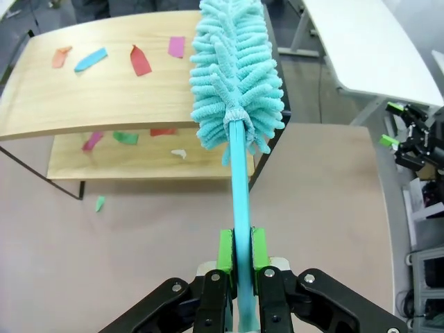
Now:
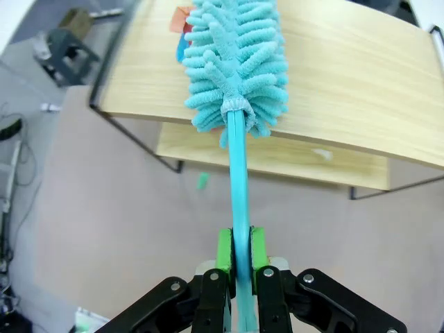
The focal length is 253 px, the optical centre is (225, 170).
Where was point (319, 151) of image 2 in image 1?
[177, 152]
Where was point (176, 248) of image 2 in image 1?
[86, 268]
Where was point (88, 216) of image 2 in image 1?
[16, 248]
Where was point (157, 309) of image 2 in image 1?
on the gripper
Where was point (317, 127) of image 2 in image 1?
[108, 116]
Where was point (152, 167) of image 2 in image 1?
[60, 198]
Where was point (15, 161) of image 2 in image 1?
out of view
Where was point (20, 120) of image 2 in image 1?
out of view
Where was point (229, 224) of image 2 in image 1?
[127, 239]
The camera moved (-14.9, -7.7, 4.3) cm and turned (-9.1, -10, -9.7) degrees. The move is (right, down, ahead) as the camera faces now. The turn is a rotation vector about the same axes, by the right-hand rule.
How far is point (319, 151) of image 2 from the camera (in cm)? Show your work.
In image 1: (177, 152)
Lens distortion: too large to triangulate
Depth ≈ 38.5 cm
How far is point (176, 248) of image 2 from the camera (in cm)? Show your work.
In image 1: (86, 268)
Lens distortion: too large to triangulate
Depth ≈ 52.7 cm
